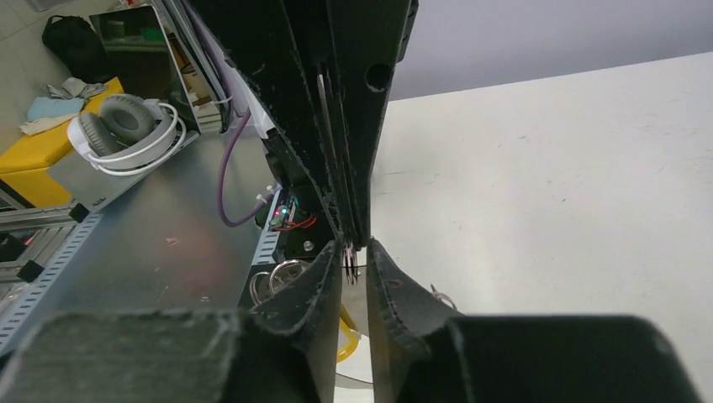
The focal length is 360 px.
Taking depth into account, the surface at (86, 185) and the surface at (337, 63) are 78.6 centimetres apart.
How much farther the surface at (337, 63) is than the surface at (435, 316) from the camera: 2.6 centimetres.
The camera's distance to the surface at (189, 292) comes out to 47.5 centimetres.
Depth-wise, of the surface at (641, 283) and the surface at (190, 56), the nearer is the surface at (641, 283).
